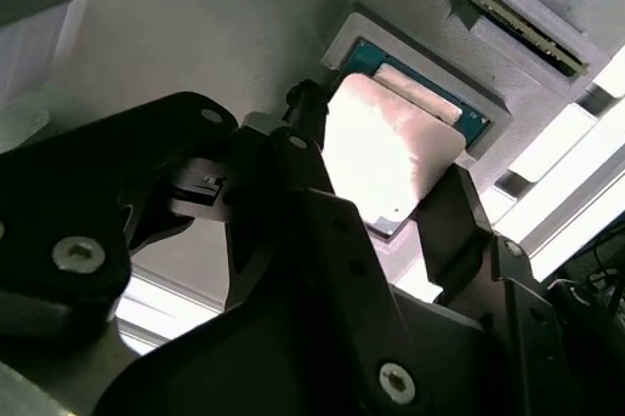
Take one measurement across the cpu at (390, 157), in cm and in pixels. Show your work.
Physical size ≈ 4.3 cm
Edges: (328, 104), (428, 191)
Size in the image = √((428 - 328)² + (191 - 104)²) = 133 px
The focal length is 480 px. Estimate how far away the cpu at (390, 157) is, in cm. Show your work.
Distance = focal length × physical size / size in the image = 480 × 4.3 / 133 = 15.5 cm
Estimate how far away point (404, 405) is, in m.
0.064
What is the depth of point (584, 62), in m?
0.122
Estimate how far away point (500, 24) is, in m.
0.120
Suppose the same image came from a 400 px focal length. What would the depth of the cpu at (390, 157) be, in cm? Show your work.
Distance = focal length × physical size / size in the image = 400 × 4.3 / 133 = 12.9 cm
